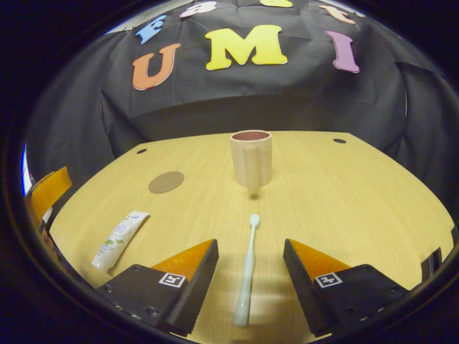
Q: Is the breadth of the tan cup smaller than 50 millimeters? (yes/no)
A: No
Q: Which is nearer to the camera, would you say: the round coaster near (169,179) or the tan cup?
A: The tan cup
